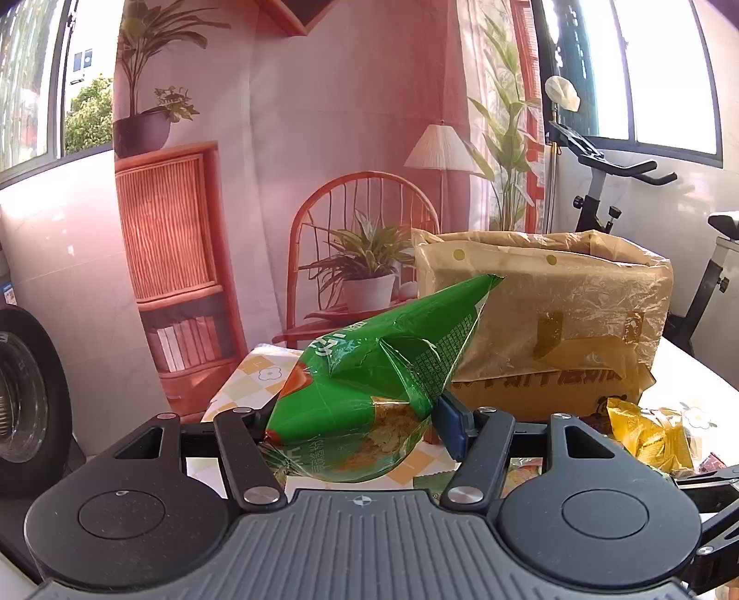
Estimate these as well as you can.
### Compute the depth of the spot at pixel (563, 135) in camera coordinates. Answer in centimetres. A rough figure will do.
105

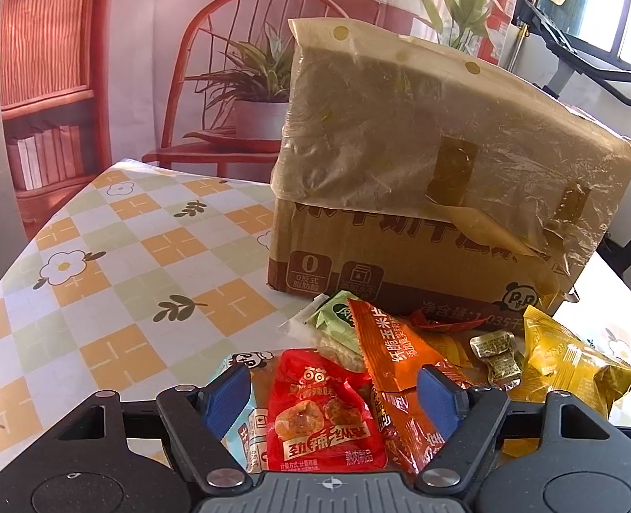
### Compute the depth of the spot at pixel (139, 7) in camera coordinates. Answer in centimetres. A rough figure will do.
46

